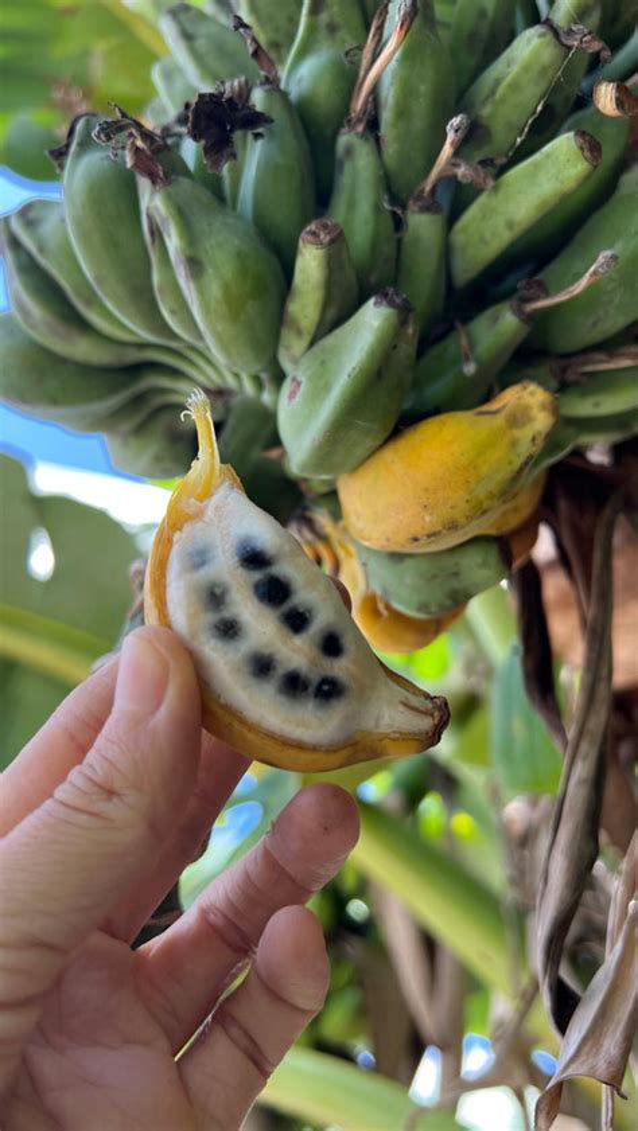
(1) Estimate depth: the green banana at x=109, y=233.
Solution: around 46.0 cm
